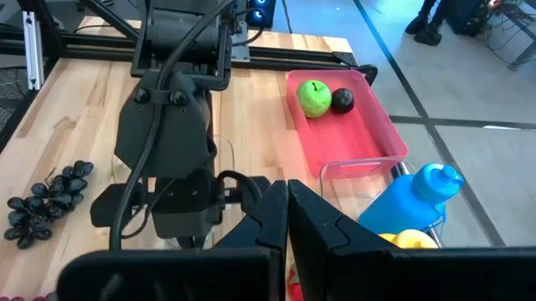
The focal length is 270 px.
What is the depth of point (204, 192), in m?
0.237
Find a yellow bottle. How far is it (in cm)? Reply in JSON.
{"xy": [412, 238], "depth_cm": 27.8}
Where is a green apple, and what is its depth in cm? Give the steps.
Location: (313, 92)
Edges: (309, 80), (322, 115)
Span in the image = √((322 − 309)² + (115 − 80)²) = 37 px
Real span ≈ 7.9 cm
Depth = focal length × real span / span in the image = 270 × 7.9 / 37 = 57.6 cm
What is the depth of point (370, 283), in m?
0.042
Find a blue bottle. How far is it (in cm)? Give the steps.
Location: (406, 208)
Edges: (398, 178), (426, 228)
Span in the image = √((426 − 398)² + (228 − 178)²) = 57 px
Real span ≈ 7.3 cm
Depth = focal length × real span / span in the image = 270 × 7.3 / 57 = 34.6 cm
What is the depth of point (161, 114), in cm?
18.4
